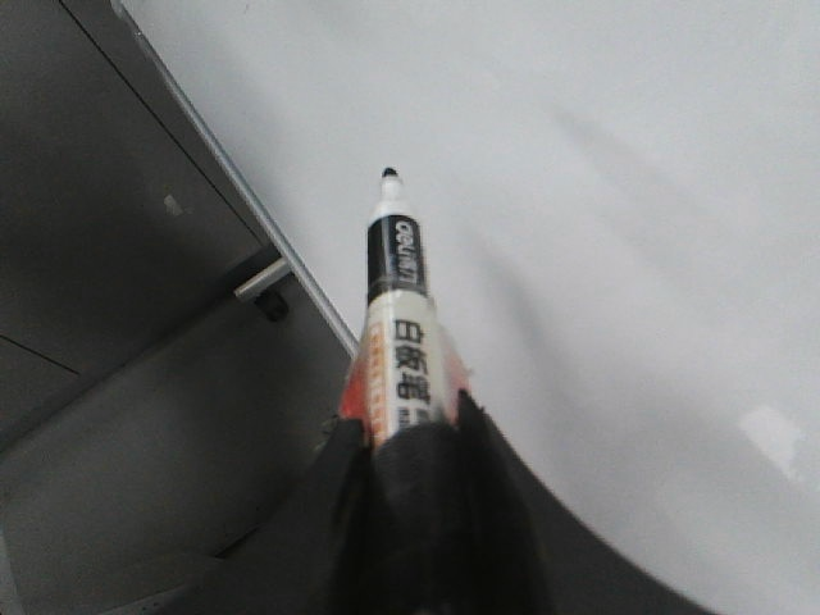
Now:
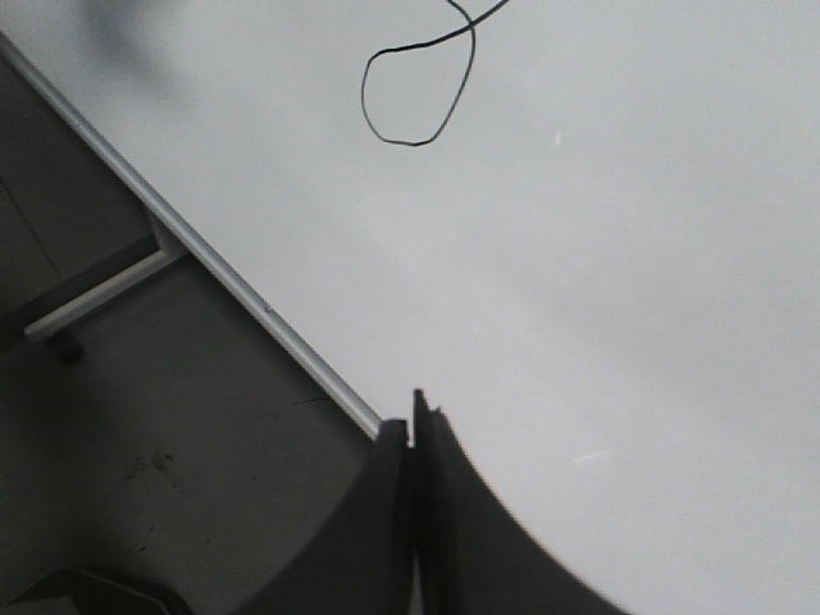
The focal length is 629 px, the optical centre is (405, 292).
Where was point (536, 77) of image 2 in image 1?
[731, 222]
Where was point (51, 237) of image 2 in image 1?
[249, 210]
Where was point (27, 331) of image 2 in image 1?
[236, 292]
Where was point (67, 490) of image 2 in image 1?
[273, 443]
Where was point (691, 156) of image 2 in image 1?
out of view
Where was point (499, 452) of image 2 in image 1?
out of view
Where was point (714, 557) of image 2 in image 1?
out of view
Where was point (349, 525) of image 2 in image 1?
on the gripper
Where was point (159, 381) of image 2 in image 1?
hidden
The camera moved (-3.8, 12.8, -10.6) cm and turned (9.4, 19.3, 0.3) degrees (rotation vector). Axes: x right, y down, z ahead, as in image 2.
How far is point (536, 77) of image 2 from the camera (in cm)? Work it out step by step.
In image 1: (731, 222)
Lens distortion: small
With the camera's turn undone = (731, 222) rotated by (-9.4, -19.3, -0.3) degrees = (493, 327)
Parallax in y = 327 - 77 = 250 px
Pixels from centre = 327 - 292 = 35 px
Depth = (focal length × move down - pixels from centre × move ahead) / parallax = (629 × 12.8 - 35 × (-10.6)) / 250 = (8051.2 - (-371)) / 250 = 8422.2 / 250 = 33.7 cm
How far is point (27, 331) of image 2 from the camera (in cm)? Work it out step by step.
In image 1: (236, 292)
Lens distortion: small
With the camera's turn undone = (236, 292) rotated by (-9.4, -19.3, -0.3) degrees = (-30, 408)
Parallax in y = 408 - 331 = 77 px
Pixels from centre = 408 - 292 = 116 px
Depth = (focal length × move down - pixels from centre × move ahead) / parallax = (629 × 12.8 - 116 × (-10.6)) / 77 = (8051.2 - (-1229.6)) / 77 = 9280.8 / 77 = 120.5 cm
